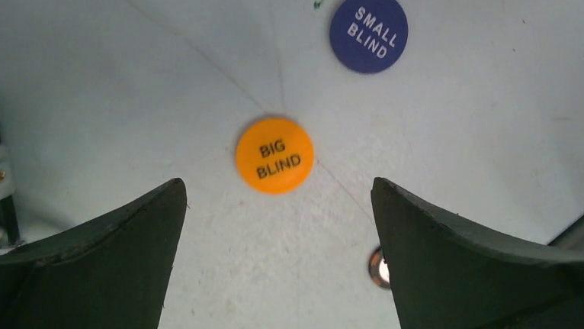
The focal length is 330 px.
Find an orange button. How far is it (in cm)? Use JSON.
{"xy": [274, 155], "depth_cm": 20.5}
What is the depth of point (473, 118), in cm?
21.9
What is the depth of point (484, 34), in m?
0.206
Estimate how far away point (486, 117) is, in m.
0.220
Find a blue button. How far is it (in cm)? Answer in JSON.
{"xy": [369, 31], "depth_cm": 19.5}
